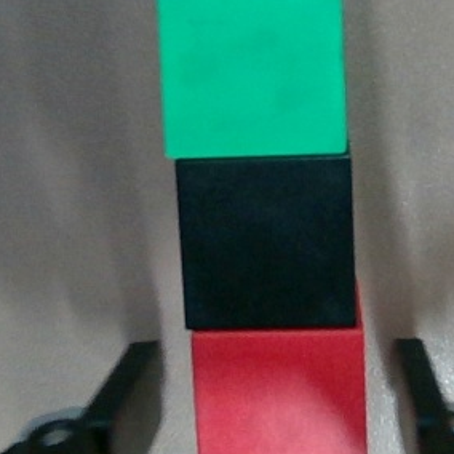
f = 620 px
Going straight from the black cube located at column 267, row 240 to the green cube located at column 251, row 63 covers 3 centimetres.
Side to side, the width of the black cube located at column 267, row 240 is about 3 centimetres.
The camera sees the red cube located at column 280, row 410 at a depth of 12 centimetres.
